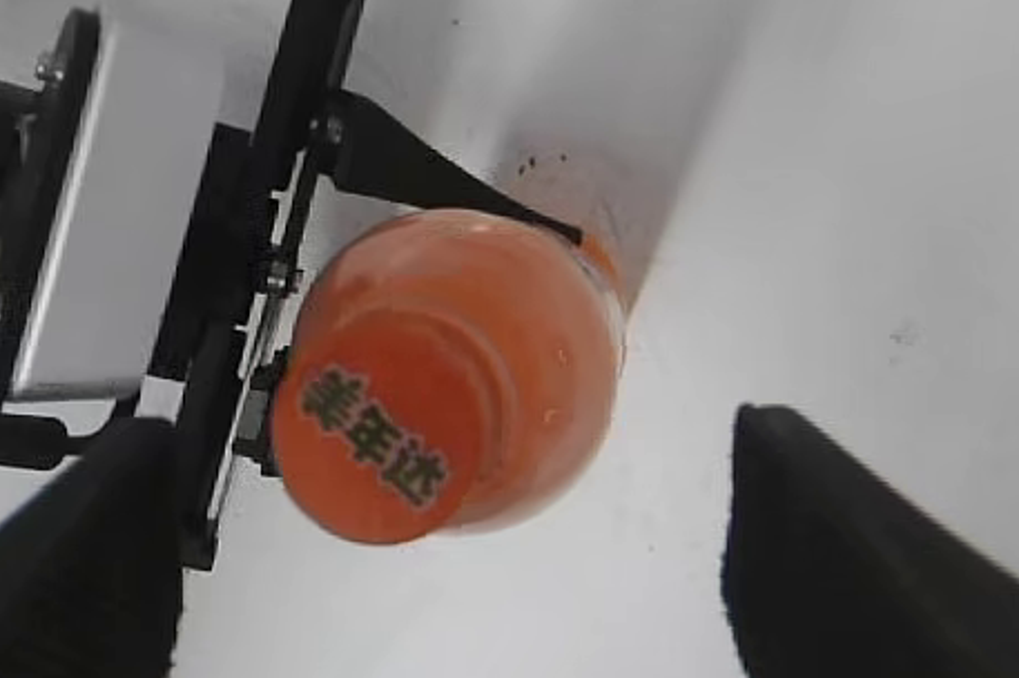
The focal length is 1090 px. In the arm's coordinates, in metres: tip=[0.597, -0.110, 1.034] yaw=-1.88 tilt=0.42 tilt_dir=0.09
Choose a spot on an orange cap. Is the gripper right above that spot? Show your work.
Orange cap: pixel (384, 409)
Spot straight below the gripper: (479, 461)
Error right in the image ≈ -0.013 m
Error up in the image ≈ 0.006 m
Image right, in the arm's axes = (cos(yaw), sin(yaw)) = (cos(-1.88), sin(-1.88)) = (-0.304, -0.953)
Image up, in the arm's axes = (-sin(yaw), cos(yaw)) = (0.953, -0.304)
Move = error right × image right + error up × image up = -0.013 × (-0.304, -0.953) + 0.006 × (0.953, -0.304) = (0.010, 0.011) m
Goal = tip + move = (0.597, -0.110) + (0.010, 0.011) = (0.607, -0.099) m
Length of the move = √(0.010² + 0.011²) = 0.015 m
Lined up (within 0.02 m)? 0.015 < 0.02, so yes
